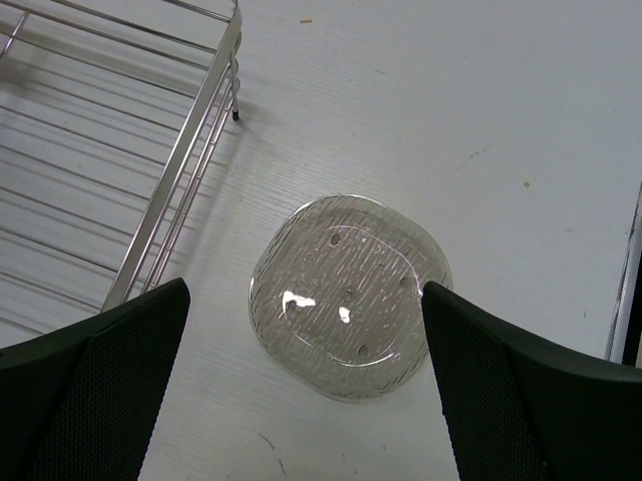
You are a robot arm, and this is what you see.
Tell me how far into the scene the loose grey plate at x=349, y=296 sits, measured from the camera. Approximately 31.6 centimetres
Please tell me the depth of the spot at pixel x=144, y=304 as seen from the camera. Approximately 11.5 centimetres
Tell me the distance from the viewpoint to the spot at pixel x=517, y=420. Approximately 7.9 centimetres
Determine whether the spot at pixel x=366, y=328 is positioned at a distance of less than 60 centimetres from the camera. Yes
The spot at pixel x=517, y=420 to the loose grey plate at x=349, y=296, how far? Approximately 23.8 centimetres
